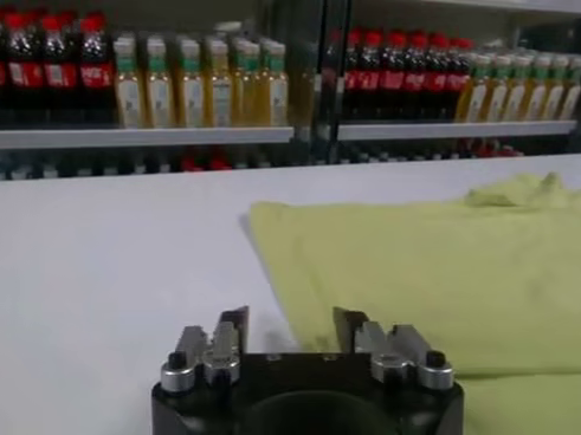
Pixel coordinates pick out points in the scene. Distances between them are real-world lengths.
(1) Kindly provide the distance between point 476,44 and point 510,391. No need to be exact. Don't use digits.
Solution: Sixty-three inches
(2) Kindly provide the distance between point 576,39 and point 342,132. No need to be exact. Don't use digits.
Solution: Thirty-six inches
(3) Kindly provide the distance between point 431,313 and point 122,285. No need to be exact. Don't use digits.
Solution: Nine inches
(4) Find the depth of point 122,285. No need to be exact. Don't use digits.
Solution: Eleven inches
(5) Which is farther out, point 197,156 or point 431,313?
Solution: Point 197,156
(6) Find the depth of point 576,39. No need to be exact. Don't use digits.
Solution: Fifty-three inches
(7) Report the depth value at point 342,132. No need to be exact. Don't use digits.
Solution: Forty-two inches
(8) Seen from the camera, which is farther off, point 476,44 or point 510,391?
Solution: Point 476,44
